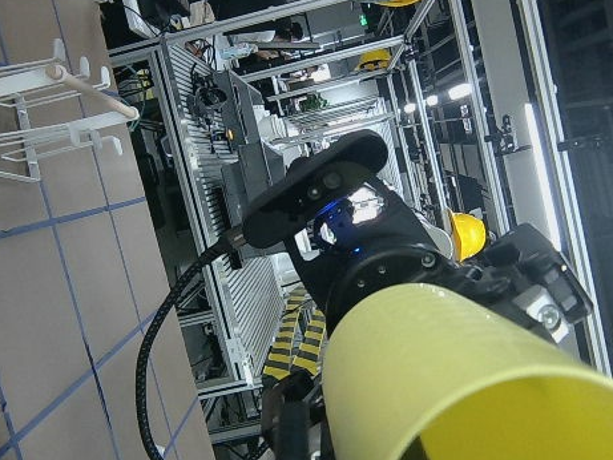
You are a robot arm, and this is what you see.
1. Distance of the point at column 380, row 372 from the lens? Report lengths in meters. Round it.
about 0.15 m
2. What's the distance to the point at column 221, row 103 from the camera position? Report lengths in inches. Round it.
about 92 in
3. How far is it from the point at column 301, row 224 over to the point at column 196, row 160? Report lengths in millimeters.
about 1773 mm
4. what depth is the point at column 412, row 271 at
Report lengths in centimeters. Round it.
about 29 cm
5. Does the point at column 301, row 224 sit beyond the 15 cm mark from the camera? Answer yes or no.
yes
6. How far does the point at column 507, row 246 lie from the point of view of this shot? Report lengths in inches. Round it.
about 10 in
